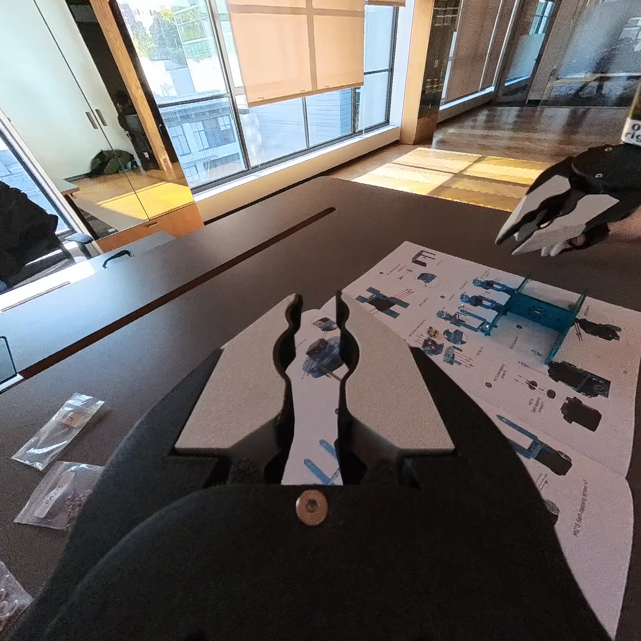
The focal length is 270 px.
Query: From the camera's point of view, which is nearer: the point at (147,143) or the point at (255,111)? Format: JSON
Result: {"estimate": "point at (147,143)"}
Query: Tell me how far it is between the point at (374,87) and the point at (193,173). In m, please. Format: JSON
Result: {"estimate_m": 3.87}
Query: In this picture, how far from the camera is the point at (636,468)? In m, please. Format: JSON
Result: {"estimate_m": 0.19}
